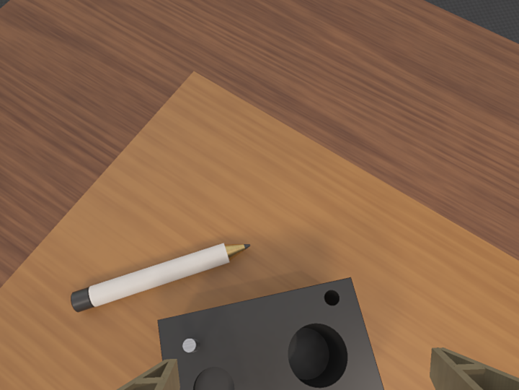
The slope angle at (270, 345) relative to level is 0 deg.
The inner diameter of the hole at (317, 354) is 3.7 cm.
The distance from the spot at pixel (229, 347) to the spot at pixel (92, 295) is 12.5 cm.
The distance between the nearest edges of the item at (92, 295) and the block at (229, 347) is 3.2 cm.
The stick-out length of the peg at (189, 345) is 2.1 cm.
